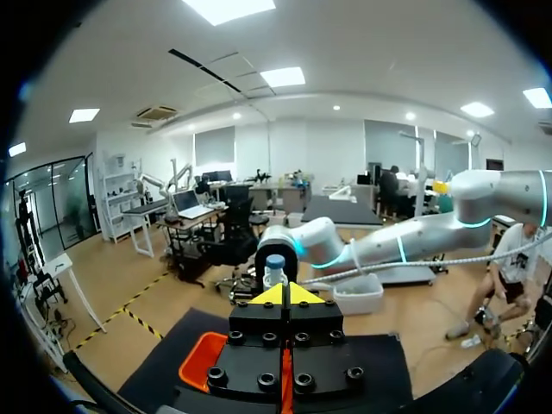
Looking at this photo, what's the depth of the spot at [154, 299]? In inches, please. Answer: 56.5 inches
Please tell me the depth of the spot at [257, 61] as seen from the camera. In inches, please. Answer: 67.4 inches
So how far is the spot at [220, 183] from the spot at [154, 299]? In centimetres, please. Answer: 420.8 centimetres
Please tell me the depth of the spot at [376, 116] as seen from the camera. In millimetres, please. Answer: 3673 millimetres
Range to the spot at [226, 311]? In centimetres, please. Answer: 143.0 centimetres
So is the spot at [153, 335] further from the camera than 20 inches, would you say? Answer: yes
